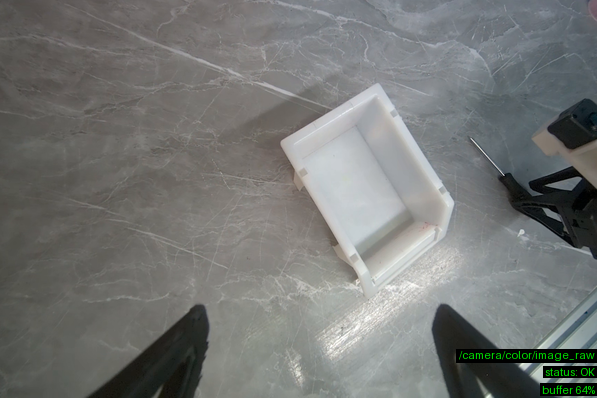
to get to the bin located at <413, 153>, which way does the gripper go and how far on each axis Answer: 0.095 m to the right, 0.007 m up, 0.167 m forward
